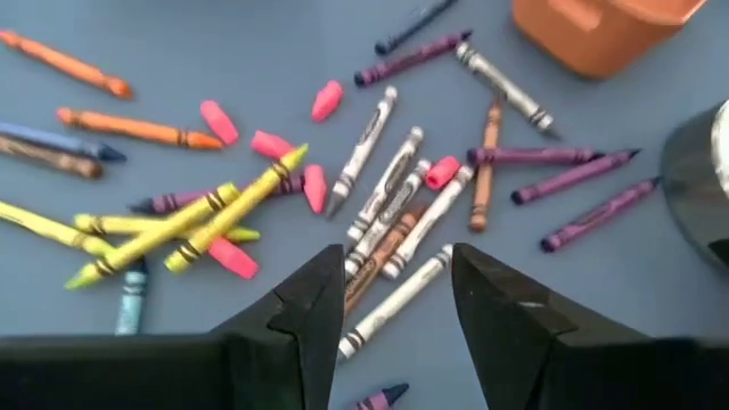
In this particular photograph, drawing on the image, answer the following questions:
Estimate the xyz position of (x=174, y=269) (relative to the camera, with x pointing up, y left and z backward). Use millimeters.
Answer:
(-31, 88, -173)

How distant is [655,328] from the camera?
193mm

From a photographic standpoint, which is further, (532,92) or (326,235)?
(532,92)

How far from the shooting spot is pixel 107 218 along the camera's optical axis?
0.19 m

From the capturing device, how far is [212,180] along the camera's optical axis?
0.21 m

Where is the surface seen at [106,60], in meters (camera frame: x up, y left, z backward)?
(0.090, 0.161, -0.230)

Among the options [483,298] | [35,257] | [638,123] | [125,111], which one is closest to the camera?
[483,298]

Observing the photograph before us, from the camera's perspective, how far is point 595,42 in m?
0.22

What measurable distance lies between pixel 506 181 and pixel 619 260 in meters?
0.07

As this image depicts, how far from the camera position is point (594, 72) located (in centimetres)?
24.2

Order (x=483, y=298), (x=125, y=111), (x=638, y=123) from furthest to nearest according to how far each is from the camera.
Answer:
(x=638, y=123) > (x=125, y=111) > (x=483, y=298)

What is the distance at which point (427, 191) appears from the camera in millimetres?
212

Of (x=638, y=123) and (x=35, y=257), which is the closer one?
(x=35, y=257)

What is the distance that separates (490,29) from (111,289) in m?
0.28

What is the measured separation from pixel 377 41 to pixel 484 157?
10.9 cm

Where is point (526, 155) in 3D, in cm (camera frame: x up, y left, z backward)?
(2.8, -9.4, -21.3)

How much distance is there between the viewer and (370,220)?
198 mm

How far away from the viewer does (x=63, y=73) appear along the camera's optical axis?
0.23m

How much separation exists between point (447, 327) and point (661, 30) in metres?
0.20

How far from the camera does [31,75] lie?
223mm

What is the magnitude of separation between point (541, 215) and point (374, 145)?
10.5cm

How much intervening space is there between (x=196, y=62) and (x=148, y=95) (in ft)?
0.12

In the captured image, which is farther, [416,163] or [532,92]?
[532,92]
